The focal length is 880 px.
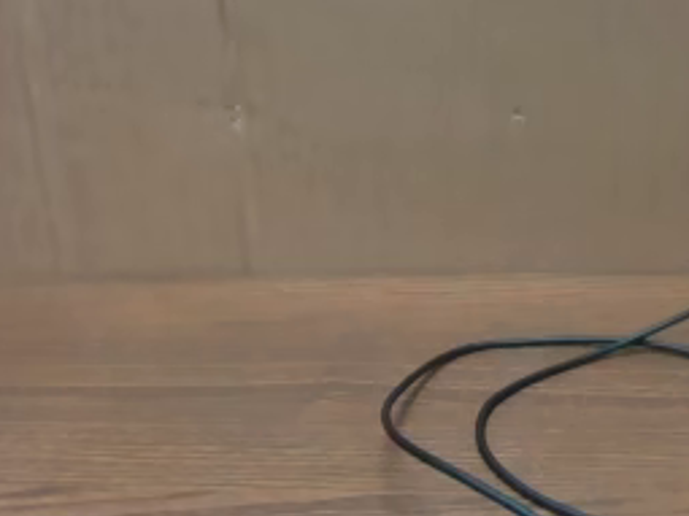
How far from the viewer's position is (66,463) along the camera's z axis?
1.473ft

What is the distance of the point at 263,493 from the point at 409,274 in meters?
0.260

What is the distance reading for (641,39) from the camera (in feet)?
1.825

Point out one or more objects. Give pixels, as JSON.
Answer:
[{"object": "cable", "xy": [636, 341]}]

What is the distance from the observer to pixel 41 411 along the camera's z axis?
0.497m

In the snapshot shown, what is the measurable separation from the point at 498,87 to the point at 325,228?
0.157 metres

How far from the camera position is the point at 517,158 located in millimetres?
596

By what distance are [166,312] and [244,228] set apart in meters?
0.085

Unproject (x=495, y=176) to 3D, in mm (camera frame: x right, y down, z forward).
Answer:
(105, -55, 604)

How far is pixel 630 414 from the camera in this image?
1.468 feet

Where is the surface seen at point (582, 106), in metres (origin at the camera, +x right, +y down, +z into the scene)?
(0.158, -0.100, 0.577)

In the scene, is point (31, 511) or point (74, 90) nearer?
point (31, 511)

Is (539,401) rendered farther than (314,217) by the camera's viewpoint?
No

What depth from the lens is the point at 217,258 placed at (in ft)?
2.160

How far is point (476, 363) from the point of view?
20.05 inches

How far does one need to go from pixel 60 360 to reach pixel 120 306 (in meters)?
0.077

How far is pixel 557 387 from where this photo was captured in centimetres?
47.6

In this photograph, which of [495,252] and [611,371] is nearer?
[611,371]
